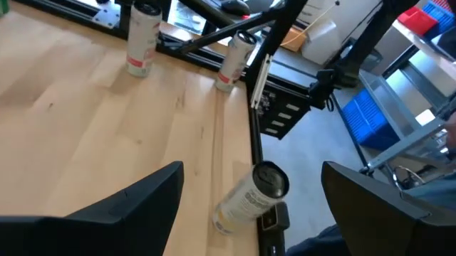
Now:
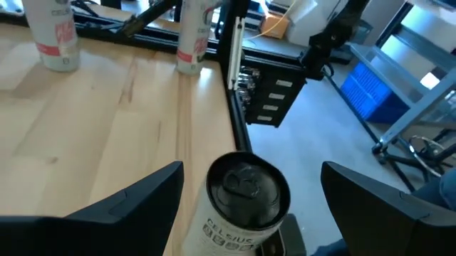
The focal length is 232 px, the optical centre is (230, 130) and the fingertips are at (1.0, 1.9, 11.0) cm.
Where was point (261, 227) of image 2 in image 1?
[274, 197]
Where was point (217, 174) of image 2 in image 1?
[256, 171]
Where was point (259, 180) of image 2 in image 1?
[275, 177]
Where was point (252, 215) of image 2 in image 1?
[270, 191]
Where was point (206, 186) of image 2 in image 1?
[252, 173]
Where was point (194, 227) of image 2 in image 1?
[238, 193]
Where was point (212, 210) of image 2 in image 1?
[253, 185]
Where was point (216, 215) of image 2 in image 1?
[255, 188]
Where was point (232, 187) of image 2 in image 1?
[263, 177]
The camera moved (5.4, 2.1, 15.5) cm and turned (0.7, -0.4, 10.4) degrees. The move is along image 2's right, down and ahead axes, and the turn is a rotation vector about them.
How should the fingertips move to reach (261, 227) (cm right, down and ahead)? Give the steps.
Same point in image 1: (274, 197)
Lens distortion: small
Without the rotation = (274, 197) rotated by (-0.7, 0.4, -10.4) degrees = (288, 191)
Parallax in y = 191 − 227 = -36 px
Pixels from centre = 191 − 130 = 61 px
Depth = (focal length × move down − pixels from centre × move ahead) / parallax = (232 × 2.1 − 61 × 15.5) / (-36) = (487.2 − 945.5) / (-36) = -458.3 / (-36) = 12.7 cm
Right of the camera = (x − centre x) × depth / focal length = (261 − 230) × 12.7 / 232 = 1.7 cm
Down from the camera = (y − centre y) × depth / focal length = (227 − 130) × 12.7 / 232 = 5.3 cm
From the fingertips = (right, down, depth) − fingertips = (1.7, 5.3, 12.7) − (1.0, 1.9, 11.0) = (0.7, 3.4, 1.7) cm
If I closed now, would that point be between the fingertips? no
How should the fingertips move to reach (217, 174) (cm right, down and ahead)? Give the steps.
Same point in image 1: (256, 171)
Lens distortion: small
Without the rotation = (256, 171) rotated by (-0.7, 0.4, -10.4) degrees = (265, 168)
Parallax in x = 265 − 217 = 48 px
Pixels from centre = 265 − 230 = 35 px
Depth = (focal length × move right − pixels from centre × move ahead) / parallax = (232 × 5.4 − 35 × 15.5) / 48 = (1252.8 − 542.5) / 48 = 710.3 / 48 = 14.8 cm
Right of the camera = (x − centre x) × depth / focal length = (217 − 230) × 14.8 / 232 = -0.8 cm
Down from the camera = (y − centre y) × depth / focal length = (174 − 130) × 14.8 / 232 = 2.8 cm
From the fingertips = (right, down, depth) − fingertips = (-0.8, 2.8, 14.8) − (1.0, 1.9, 11.0) = (-1.8, 0.9, 3.8) cm
If I closed now, would that point be between the fingertips? no
